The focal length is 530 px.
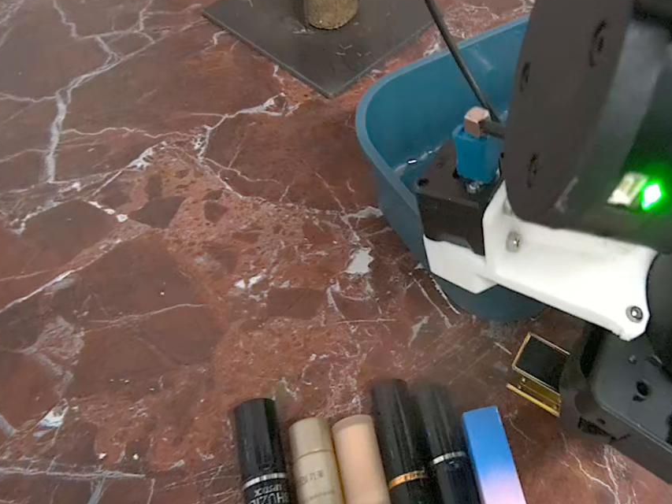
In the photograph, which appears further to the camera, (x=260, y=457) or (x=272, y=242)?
(x=272, y=242)

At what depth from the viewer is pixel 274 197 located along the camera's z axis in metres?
0.37

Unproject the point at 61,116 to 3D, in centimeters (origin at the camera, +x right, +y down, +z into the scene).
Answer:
(-17.9, -8.5, 42.8)

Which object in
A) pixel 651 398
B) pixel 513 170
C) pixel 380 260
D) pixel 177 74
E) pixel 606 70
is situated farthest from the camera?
pixel 177 74

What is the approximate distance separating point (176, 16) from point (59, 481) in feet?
1.14

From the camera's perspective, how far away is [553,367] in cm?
24.8

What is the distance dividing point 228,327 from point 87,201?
12.9cm

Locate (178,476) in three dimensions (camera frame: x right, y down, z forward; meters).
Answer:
(-0.073, 0.104, 0.278)

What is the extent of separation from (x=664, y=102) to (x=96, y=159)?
0.39m

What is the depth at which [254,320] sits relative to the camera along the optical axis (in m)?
0.32

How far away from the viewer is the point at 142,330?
1.070 feet

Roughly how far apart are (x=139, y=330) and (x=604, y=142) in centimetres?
29.4

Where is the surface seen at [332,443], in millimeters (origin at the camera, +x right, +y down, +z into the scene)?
(0, 90, 265)

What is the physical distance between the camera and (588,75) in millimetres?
83

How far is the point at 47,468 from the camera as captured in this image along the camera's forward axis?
28.7cm

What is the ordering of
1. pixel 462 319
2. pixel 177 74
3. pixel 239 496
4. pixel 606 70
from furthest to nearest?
pixel 177 74 → pixel 462 319 → pixel 239 496 → pixel 606 70

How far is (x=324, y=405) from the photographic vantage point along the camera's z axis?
0.29 meters

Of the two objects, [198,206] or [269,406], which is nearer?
[269,406]

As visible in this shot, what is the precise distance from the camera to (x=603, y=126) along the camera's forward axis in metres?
0.08

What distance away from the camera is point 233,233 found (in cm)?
35.9

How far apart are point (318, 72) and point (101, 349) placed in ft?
0.80

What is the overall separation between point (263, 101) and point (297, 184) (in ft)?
0.27

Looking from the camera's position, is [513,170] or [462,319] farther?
[462,319]
